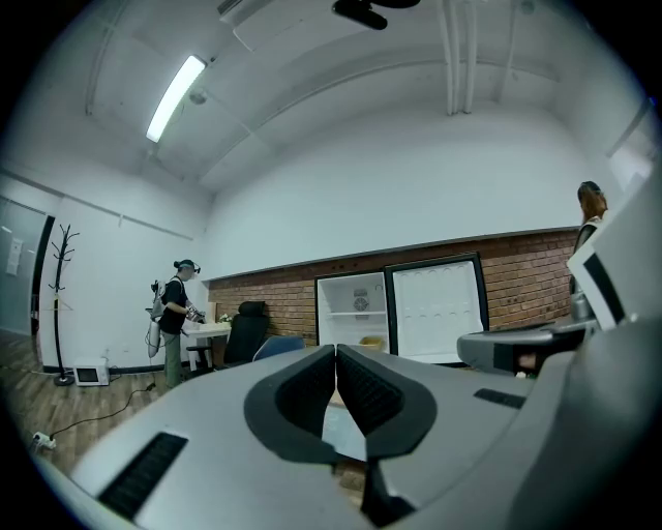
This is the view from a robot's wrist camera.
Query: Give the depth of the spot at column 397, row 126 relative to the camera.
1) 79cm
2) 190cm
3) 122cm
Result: 3
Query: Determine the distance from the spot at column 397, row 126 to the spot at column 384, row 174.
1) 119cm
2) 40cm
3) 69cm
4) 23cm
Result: 3
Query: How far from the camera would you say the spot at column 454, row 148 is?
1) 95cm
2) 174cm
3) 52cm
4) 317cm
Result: 1
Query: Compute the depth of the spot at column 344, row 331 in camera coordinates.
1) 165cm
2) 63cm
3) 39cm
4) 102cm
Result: 4
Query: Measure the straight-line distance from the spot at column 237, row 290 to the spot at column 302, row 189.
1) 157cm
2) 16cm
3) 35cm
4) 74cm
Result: 1
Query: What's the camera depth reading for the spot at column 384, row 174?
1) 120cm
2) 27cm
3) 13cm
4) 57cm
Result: 1
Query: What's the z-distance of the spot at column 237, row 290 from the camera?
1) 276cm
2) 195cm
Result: 2
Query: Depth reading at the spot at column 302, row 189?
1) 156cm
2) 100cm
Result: 1
